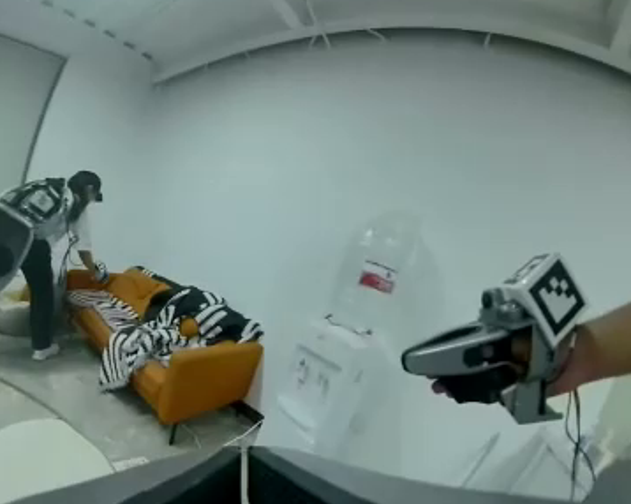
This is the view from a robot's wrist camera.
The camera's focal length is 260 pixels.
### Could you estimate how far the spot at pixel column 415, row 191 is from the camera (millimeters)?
Approximately 1451 mm

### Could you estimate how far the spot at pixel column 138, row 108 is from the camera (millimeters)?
Approximately 2500 mm

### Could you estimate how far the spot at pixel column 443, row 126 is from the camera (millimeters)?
Approximately 1446 mm

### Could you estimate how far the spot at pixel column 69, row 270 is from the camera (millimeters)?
Approximately 1653 mm

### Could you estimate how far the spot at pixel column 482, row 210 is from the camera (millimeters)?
Approximately 1309 mm

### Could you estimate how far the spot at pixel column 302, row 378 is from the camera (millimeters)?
Approximately 1121 mm

